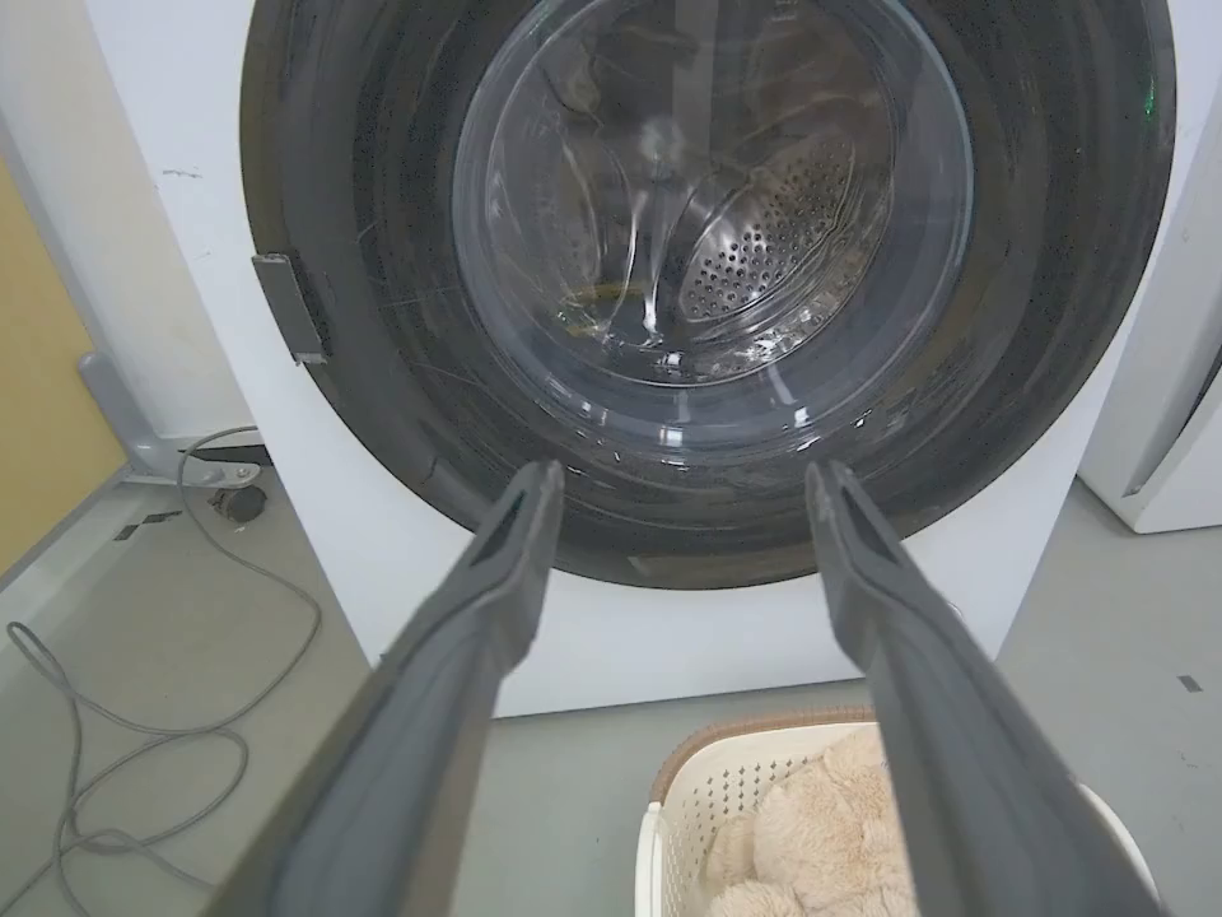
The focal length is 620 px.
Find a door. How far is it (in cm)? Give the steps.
Position in the image: (1034, 255)
Endpoints: (302, 294), (1133, 294)
Size in pixels = 1133 - 302 = 831 px
Real size ≈ 46.6 cm
Distance = focal length · real size / size in pixels = 620 · 46.6 / 831 = 34.8 cm
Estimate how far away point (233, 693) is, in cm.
68.3
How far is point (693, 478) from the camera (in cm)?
44.7
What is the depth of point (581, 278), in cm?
41.9
